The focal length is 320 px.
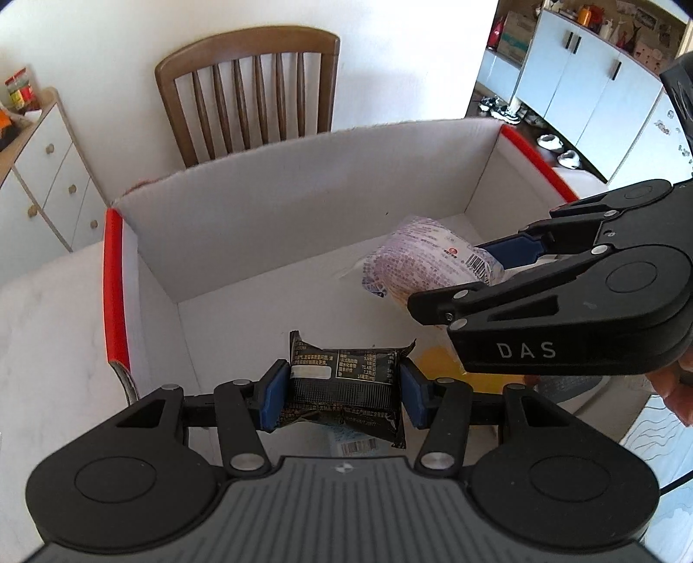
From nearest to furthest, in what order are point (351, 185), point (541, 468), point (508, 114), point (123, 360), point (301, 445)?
point (541, 468) → point (123, 360) → point (301, 445) → point (351, 185) → point (508, 114)

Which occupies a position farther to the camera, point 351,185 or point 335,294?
point 335,294

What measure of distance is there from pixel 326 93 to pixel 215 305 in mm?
715

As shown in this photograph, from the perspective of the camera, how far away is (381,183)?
8.60 inches

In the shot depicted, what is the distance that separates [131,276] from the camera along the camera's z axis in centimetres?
13.4

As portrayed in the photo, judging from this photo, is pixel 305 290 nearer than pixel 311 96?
Yes

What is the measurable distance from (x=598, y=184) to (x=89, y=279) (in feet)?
2.217

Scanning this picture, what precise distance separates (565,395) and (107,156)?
1.060 m

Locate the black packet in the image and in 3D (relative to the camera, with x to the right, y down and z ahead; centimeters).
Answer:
[342, 377], at (0.0, 3.6, 12.3)

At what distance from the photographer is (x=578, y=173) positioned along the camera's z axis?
0.382 metres

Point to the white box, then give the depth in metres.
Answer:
[303, 208], 0.208 metres

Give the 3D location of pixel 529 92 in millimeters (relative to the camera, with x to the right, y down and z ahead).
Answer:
(1344, -1409, 1747)

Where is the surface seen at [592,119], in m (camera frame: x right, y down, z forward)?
(1.554, -1.039, 1.362)

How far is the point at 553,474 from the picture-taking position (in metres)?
0.046

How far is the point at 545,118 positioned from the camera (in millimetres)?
1729

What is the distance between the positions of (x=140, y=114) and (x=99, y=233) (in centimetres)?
34.7

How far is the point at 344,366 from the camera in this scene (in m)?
0.125

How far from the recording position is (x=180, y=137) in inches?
27.28

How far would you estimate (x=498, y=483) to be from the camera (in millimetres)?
48
